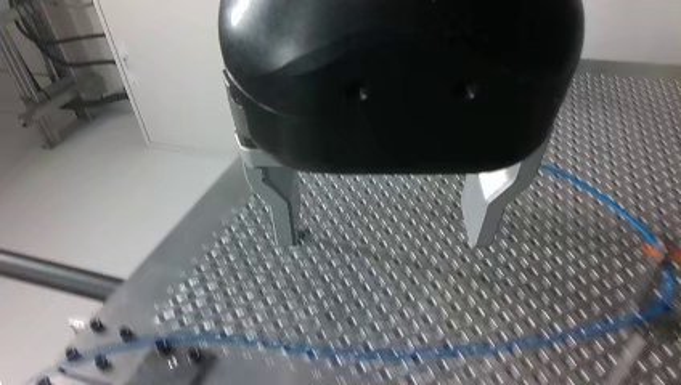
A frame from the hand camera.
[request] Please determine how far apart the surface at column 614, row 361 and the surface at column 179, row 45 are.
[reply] approx 62.5 inches
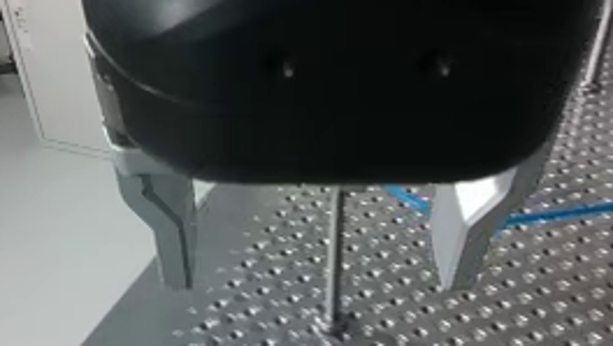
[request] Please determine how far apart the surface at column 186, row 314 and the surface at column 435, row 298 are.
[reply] approx 6.0 inches
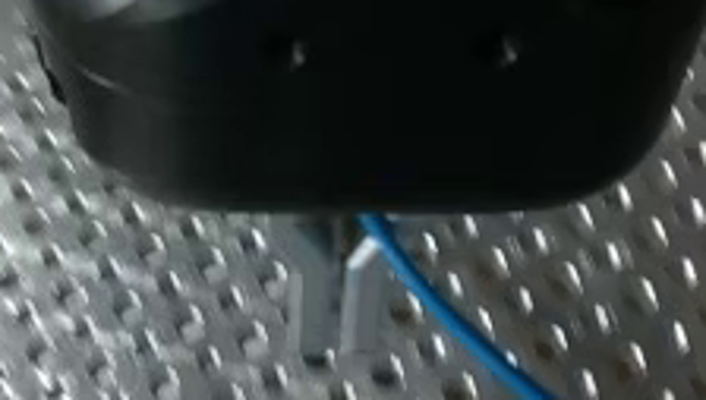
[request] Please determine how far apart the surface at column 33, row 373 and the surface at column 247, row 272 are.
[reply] approx 2.7 inches
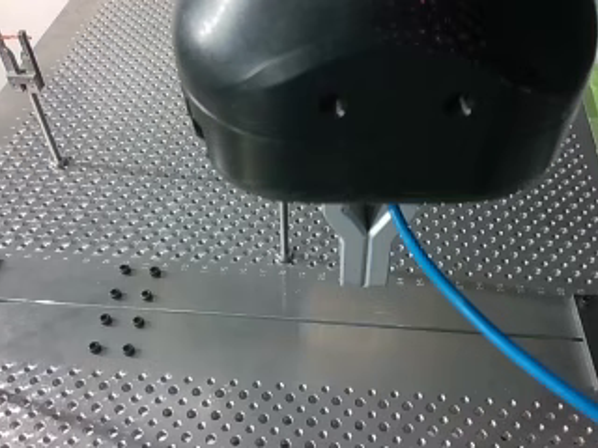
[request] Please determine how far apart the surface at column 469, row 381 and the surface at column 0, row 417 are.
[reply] approx 15.6 inches
